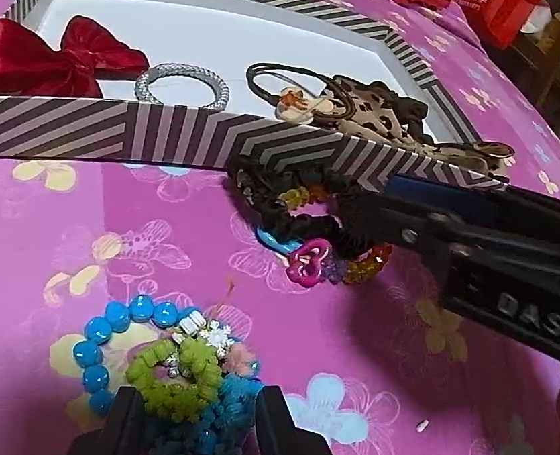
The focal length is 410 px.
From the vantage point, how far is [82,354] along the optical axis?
120 millimetres

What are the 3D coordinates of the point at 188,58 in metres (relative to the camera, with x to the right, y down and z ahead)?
(-0.057, -0.118, 0.264)

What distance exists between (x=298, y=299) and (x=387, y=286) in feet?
0.174

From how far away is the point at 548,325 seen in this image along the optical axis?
0.305 ft

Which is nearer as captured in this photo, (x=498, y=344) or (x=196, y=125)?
(x=196, y=125)

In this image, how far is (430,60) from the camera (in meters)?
0.492

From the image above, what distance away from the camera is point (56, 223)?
0.152 meters

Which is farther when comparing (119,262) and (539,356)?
(539,356)

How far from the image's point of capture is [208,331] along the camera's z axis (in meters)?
0.134

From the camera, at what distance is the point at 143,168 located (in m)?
0.188

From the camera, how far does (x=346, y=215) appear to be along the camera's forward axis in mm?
173

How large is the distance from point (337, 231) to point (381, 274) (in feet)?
0.113

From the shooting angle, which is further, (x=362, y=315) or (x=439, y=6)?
(x=439, y=6)

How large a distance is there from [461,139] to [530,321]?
0.781ft

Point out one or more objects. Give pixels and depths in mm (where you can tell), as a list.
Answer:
- pink heart charm [309, 262]: 181 mm
- silver bracelet [182, 87]
- red bow [61, 57]: 188 mm
- blue bead bracelet [101, 345]
- striped tray [47, 137]: 160 mm

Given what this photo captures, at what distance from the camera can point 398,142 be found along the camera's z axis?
0.253 metres

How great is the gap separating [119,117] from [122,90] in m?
0.069

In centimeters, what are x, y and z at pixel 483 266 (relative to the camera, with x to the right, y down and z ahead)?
(5.7, 0.9, 10.4)
